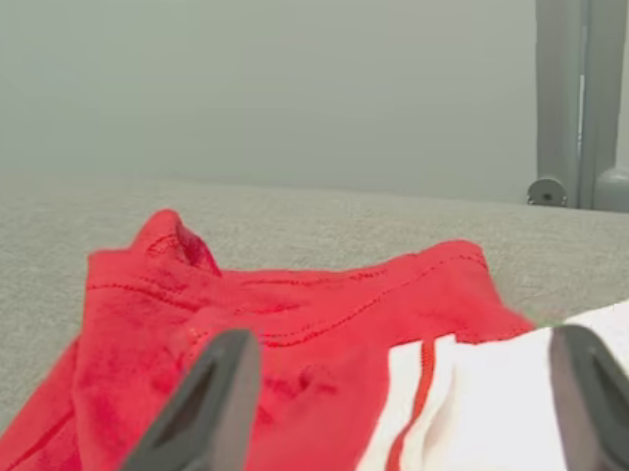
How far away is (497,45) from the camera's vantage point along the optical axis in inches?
22.37

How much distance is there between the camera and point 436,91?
60.9 centimetres

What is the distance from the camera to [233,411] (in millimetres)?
94

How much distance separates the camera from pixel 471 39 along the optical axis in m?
0.574

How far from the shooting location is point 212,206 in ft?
1.359

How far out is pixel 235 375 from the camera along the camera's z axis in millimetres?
98

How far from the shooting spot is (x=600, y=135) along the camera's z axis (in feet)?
1.917

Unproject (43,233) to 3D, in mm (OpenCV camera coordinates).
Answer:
(-146, -1, 407)

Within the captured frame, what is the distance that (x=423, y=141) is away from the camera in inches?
25.12

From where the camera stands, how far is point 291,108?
676mm

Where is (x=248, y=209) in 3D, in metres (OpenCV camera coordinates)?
(-0.036, -0.014, 0.403)
